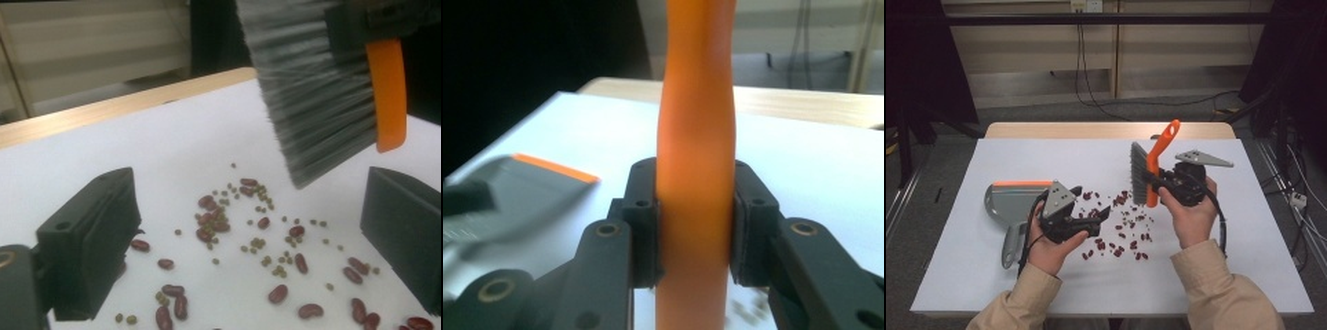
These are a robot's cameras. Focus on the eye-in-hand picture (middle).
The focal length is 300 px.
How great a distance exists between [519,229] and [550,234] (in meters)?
0.045

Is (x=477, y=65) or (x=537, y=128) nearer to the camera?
(x=537, y=128)

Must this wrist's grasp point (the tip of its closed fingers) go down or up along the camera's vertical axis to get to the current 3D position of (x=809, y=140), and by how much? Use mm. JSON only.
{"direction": "up", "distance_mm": 33}

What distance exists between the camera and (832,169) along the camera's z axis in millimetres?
295

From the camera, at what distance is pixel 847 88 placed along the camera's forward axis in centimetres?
137.7

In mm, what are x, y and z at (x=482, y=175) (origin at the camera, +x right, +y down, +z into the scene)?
(-256, 15, 418)

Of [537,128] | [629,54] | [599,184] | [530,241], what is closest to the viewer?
[530,241]

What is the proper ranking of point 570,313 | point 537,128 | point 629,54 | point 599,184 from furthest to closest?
point 629,54
point 537,128
point 599,184
point 570,313

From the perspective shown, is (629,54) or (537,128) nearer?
(537,128)

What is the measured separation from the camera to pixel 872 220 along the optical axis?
0.247 meters

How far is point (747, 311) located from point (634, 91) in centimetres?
43.8

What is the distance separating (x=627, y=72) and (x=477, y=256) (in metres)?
1.145

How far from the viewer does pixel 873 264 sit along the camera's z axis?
0.728 ft

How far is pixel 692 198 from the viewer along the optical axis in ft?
0.264

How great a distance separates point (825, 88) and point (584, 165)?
141.4cm

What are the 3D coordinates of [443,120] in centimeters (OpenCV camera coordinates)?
(-63.8, -13.0, 85.4)

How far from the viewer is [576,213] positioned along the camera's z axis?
13.32 inches

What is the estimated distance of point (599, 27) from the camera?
1161mm

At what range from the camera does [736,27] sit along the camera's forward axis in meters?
1.378

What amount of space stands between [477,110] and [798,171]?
3.225ft

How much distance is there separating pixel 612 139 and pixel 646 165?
336 millimetres

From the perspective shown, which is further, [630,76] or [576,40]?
[630,76]

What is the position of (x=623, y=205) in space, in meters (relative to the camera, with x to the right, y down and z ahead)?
(-0.010, 0.010, 0.077)

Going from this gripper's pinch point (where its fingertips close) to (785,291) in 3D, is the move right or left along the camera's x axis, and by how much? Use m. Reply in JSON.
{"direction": "right", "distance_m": 0.020}

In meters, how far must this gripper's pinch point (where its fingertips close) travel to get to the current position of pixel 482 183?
0.148

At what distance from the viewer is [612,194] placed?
0.346 meters

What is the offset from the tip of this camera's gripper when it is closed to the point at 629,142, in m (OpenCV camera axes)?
(-0.054, -0.038, 0.303)
